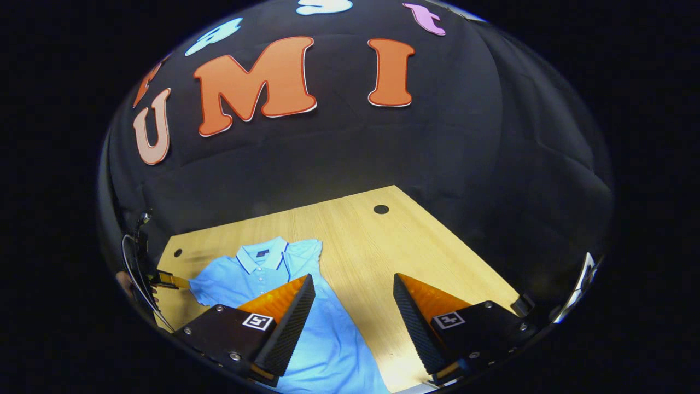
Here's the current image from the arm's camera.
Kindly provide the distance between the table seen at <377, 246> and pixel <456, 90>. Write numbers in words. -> Seventy centimetres
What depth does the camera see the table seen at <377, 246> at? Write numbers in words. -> Forty-five centimetres
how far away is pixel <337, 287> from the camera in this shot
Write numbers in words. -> Thirty-four centimetres
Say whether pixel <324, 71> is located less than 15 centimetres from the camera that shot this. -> No
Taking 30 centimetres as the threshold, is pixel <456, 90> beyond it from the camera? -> Yes
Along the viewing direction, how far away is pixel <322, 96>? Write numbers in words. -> Thirty-nine centimetres
